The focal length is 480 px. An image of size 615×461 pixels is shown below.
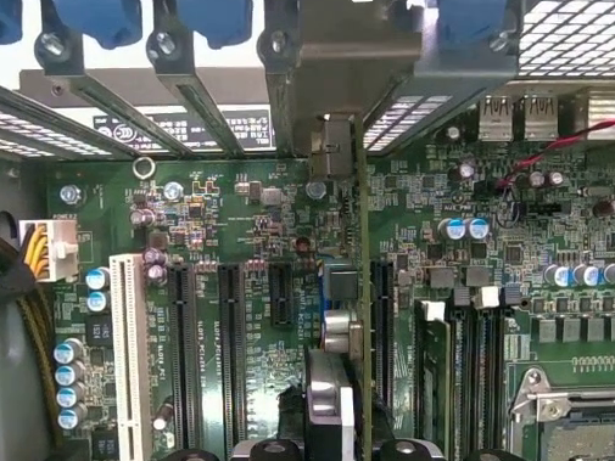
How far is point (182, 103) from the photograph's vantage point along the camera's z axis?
0.11m

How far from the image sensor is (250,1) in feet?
0.27

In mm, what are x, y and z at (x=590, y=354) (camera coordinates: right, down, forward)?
(122, 54, 204)

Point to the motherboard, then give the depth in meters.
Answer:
(597, 204), 0.201 meters

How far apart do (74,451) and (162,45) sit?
0.17 m

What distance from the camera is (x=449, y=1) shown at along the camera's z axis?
7.9 cm

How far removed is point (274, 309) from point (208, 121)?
8.6 cm

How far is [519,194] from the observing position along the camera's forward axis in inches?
7.93

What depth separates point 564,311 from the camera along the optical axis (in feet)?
0.67

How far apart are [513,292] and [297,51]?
137 millimetres

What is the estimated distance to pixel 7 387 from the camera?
0.17 m

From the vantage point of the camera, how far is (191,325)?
196 mm

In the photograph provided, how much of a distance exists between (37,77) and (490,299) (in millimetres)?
162

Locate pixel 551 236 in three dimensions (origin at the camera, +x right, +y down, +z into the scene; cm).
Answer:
(10.3, 0.3, 20.3)

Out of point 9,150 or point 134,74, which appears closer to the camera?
point 134,74

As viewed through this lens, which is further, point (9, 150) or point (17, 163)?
point (17, 163)

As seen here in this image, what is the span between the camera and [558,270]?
19.5cm

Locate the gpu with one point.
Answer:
[354,326]

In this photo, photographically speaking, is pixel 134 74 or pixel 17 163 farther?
pixel 17 163
